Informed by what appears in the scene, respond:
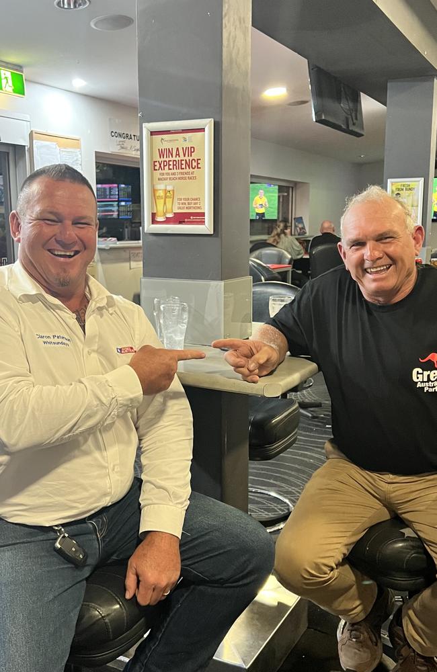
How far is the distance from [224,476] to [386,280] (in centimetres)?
78

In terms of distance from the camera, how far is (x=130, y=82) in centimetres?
514

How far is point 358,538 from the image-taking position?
4.93ft

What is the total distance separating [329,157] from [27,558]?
11313 millimetres

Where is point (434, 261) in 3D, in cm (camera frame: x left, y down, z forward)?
(-165, -57, 436)

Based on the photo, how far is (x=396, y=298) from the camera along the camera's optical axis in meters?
1.65

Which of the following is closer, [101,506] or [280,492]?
[101,506]

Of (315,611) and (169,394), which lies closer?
(169,394)

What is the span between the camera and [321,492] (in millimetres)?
1623

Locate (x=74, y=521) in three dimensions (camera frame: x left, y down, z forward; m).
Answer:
(0.32, 0.41, 1.26)

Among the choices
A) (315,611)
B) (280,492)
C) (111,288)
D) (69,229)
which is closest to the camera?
(69,229)

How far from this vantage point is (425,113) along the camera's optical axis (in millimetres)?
4566

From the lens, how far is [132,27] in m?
3.94

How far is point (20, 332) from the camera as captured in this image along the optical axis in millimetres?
1269

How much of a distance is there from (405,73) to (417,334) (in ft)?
11.8

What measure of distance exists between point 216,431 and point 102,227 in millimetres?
2572

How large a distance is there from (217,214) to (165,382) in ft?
2.26

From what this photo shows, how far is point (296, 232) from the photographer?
37.5 feet

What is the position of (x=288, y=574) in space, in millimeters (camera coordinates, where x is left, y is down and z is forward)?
(-185, 627, 1503)

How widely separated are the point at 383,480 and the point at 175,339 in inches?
28.9

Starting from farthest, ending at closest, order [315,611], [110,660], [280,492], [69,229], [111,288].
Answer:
1. [111,288]
2. [280,492]
3. [315,611]
4. [69,229]
5. [110,660]

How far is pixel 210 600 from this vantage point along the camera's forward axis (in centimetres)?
133

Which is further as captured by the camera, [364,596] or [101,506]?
[364,596]
